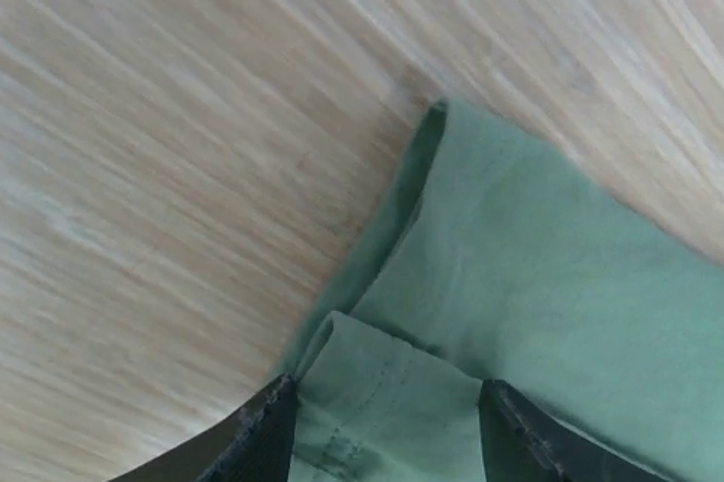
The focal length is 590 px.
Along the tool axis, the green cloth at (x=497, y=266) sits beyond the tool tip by 3 cm.
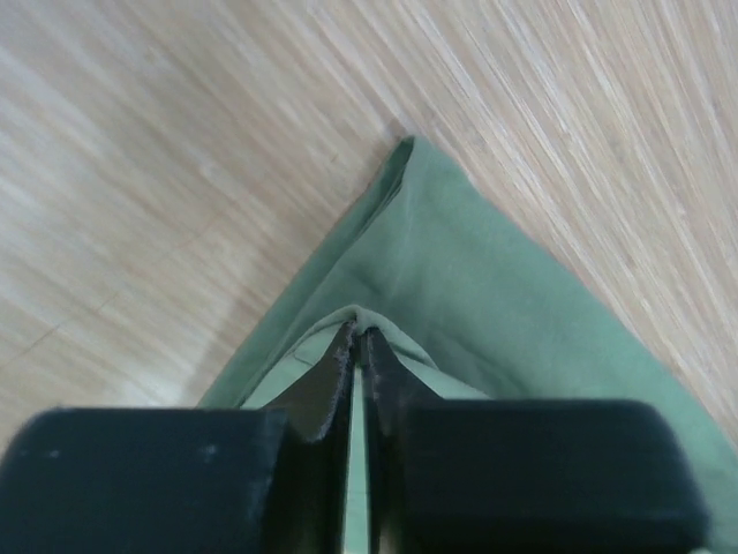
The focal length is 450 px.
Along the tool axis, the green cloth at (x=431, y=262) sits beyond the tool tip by 7 cm.
